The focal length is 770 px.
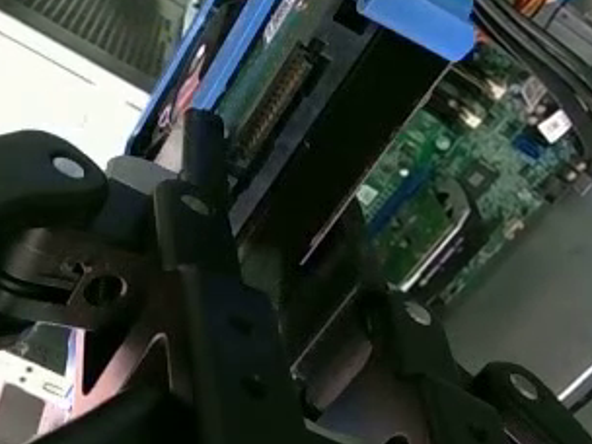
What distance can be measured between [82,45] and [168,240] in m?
0.221

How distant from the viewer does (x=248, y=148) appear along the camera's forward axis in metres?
0.141

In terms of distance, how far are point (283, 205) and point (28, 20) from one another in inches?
7.53

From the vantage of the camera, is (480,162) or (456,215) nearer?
(456,215)

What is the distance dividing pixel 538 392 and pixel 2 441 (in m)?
0.391

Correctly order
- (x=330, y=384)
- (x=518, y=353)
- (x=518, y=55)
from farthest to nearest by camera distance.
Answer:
(x=518, y=353), (x=518, y=55), (x=330, y=384)

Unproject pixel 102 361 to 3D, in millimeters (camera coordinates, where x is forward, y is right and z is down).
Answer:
(110, -28, 20)

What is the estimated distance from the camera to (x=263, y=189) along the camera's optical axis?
0.460 feet

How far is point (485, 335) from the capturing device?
1.608 ft

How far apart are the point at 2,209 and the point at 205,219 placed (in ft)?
0.098

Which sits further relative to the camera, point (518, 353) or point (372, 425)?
point (518, 353)

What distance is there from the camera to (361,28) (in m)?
0.132

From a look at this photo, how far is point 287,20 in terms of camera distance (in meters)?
0.143

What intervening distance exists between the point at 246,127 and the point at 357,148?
0.068 ft

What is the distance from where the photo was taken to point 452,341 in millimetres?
516

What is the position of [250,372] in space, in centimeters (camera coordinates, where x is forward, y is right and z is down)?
(8.4, -0.5, 1.6)

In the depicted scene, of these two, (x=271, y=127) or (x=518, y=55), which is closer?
(x=271, y=127)

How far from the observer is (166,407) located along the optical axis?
83 mm

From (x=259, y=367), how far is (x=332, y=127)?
0.060 m

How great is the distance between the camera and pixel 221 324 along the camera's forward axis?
0.088m

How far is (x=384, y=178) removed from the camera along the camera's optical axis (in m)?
0.487

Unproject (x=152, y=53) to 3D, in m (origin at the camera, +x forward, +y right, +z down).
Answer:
(0.342, -0.064, -0.075)

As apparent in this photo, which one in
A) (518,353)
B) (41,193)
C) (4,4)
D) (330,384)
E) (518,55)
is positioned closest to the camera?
(41,193)
